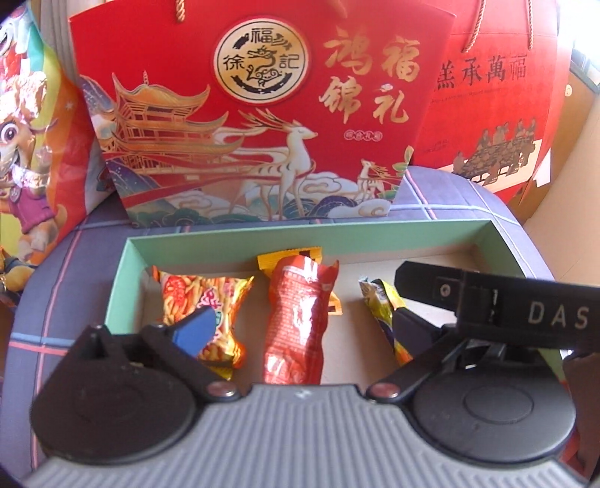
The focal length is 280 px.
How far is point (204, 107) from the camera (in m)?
0.203
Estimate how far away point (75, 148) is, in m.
0.232
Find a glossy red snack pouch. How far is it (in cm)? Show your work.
Location: (296, 319)
Opposite edges: (269, 316), (326, 326)
Apparent span = sqrt((326 - 269)^2 + (326 - 316)^2) = 58 px
Actual span: about 4.4 cm
Depth = focal length * actual span / apparent span = 280 * 4.4 / 58 = 21.2 cm
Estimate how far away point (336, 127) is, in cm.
23.8
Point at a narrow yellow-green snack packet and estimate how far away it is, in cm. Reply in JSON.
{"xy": [379, 300], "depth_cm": 22.8}
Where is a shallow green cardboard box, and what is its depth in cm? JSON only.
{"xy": [124, 285], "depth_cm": 19.5}
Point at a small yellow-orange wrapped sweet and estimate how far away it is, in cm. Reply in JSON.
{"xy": [267, 261], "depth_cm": 24.3}
